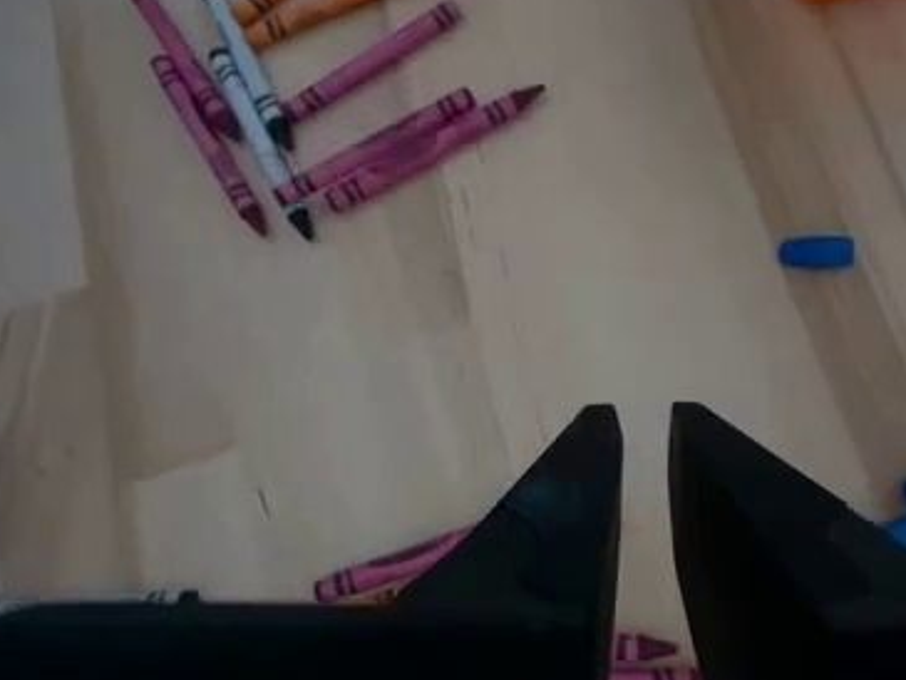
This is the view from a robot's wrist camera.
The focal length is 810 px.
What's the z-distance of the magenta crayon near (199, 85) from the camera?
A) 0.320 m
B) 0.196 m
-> A) 0.320 m
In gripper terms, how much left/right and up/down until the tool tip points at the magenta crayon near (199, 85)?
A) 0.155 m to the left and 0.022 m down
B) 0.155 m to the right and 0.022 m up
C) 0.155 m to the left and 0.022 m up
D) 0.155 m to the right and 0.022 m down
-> C) 0.155 m to the left and 0.022 m up
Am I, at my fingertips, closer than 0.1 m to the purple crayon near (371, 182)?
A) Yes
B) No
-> B) No
